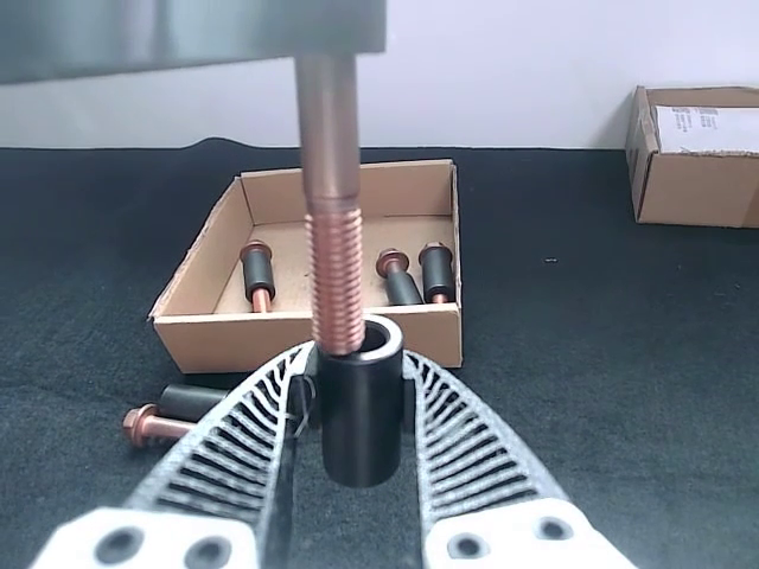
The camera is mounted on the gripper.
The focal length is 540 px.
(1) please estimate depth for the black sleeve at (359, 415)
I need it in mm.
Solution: About 116 mm.
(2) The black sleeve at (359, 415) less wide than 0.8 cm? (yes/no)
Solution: No.
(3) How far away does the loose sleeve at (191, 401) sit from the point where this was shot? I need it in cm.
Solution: About 26.4 cm.
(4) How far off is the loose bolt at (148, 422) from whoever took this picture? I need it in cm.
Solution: About 26.4 cm.
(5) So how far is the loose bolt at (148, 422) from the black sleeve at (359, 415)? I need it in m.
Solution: About 0.187 m.
